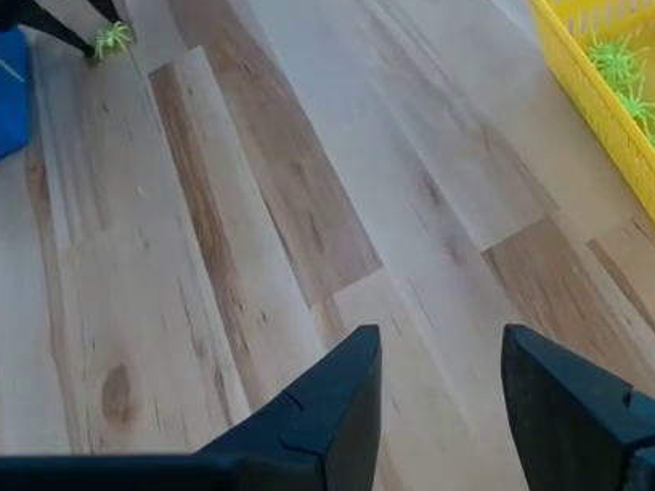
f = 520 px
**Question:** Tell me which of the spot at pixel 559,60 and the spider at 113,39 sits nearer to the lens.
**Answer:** Should be the spot at pixel 559,60.

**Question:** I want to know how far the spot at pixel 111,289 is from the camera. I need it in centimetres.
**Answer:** The depth is 31.7 centimetres.

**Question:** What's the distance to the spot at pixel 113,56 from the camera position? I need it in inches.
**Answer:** 16.6 inches or so.

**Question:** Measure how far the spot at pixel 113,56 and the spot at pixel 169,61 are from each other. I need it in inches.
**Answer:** About 2.2 inches, straight-line.

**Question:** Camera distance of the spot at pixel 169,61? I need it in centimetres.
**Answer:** It's about 39.4 centimetres away.

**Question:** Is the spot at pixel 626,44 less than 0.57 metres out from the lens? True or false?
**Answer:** true

